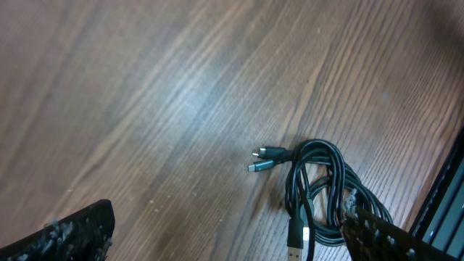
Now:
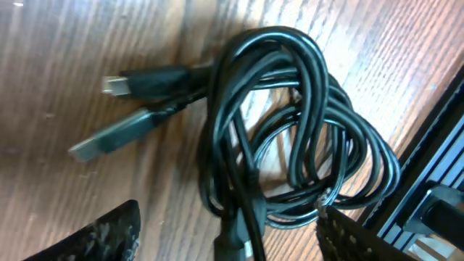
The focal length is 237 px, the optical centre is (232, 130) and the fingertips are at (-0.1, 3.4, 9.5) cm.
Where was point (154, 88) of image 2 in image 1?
[273, 155]
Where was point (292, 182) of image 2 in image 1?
[329, 222]
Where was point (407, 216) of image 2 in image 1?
out of view
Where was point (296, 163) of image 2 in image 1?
[331, 209]
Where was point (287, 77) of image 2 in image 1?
[325, 160]
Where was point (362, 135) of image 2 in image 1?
[368, 199]
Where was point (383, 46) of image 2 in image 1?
[378, 157]
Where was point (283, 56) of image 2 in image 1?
[323, 151]
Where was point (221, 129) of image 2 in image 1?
[297, 171]
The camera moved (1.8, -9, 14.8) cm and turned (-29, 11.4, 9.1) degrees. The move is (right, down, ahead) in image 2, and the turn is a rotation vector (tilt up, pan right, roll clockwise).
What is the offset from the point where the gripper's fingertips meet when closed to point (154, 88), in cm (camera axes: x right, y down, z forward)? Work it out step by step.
Match in image 1: (273, 155)
Lens distortion: small
Without the rotation = (273, 155) rotated by (29, -11.4, -9.1) degrees = (219, 27)
Disparity in x = 219 - 154 = 65 px
Pixels from centre = 219 - 232 = -13 px
Depth = (focal length × move right - pixels from centre × move ahead) / disparity = (237 × 1.8 - (-13) × 14.8) / 65 = (426.6 - (-192.4)) / 65 = 619 / 65 = 9.5 cm
Right of the camera = (x - centre x) × depth / focal length = (154 - 232) × 9.5 / 237 = -3.1 cm
Down from the camera = (y - centre y) × depth / focal length = (88 - 130) × 9.5 / 237 = -1.7 cm
Offset = (right, down, depth) - fingertips = (-3.1, -1.7, 9.5) - (-0.1, 3.4, 9.5) = (-3.0, -5.1, 0.0) cm
Between the fingers? no
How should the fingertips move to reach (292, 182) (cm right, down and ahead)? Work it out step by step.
Match in image 1: (329, 222)
Lens distortion: small
Without the rotation = (329, 222) rotated by (29, -11.4, -9.1) degrees = (276, 85)
Disparity in y = 85 - 182 = -97 px
Pixels from centre = 85 - 130 = -45 px
Depth = (focal length × move down - pixels from centre × move ahead) / disparity = (237 × (-9) - (-45) × 14.8) / (-97) = (-2133 - (-666)) / (-97) = -1467 / (-97) = 15.1 cm
Right of the camera = (x - centre x) × depth / focal length = (292 - 232) × 15.1 / 237 = 3.8 cm
Down from the camera = (y - centre y) × depth / focal length = (182 - 130) × 15.1 / 237 = 3.3 cm
Offset = (right, down, depth) - fingertips = (3.8, 3.3, 15.1) - (-0.1, 3.4, 9.5) = (3.9, -0.1, 5.6) cm
Between the fingers? no
